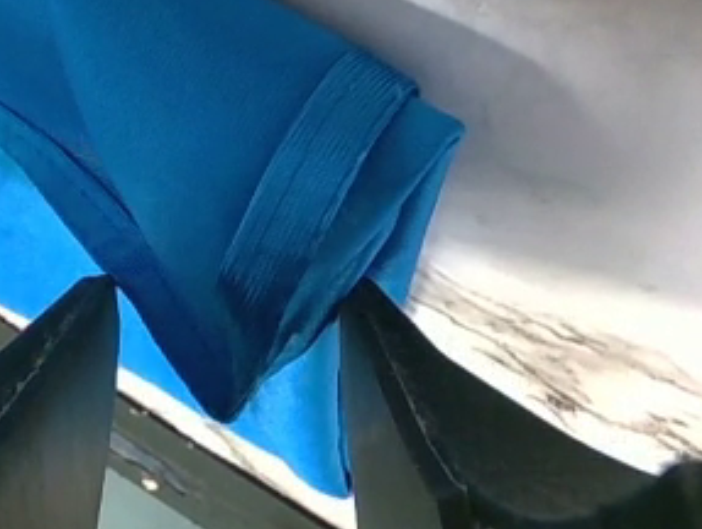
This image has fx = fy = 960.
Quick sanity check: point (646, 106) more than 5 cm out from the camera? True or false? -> True.
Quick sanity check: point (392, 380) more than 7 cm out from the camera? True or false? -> True.
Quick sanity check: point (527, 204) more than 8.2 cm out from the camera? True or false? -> True.
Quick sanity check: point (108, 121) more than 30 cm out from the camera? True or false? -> False.
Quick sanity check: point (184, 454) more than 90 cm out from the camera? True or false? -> False.
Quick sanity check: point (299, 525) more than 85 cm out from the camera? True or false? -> False.
